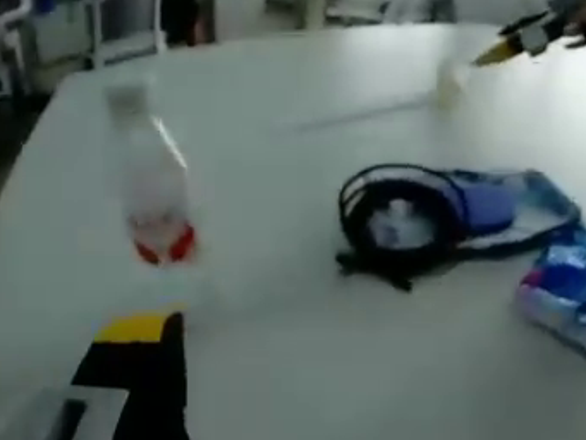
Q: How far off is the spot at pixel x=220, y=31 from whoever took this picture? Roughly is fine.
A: 2770 millimeters
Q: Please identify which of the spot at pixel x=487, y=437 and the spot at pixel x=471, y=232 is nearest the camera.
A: the spot at pixel x=487, y=437
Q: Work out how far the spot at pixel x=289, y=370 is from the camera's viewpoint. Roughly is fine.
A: 234 millimeters
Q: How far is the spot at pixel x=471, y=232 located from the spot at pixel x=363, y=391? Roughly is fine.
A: 178 millimeters
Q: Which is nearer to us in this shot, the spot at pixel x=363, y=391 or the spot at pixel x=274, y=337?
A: the spot at pixel x=363, y=391
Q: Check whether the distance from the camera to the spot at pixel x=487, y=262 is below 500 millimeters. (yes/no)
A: yes
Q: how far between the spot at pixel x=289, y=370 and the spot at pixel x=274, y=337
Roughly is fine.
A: 29 millimeters
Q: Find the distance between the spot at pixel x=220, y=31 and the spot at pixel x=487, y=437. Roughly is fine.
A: 3190 millimeters
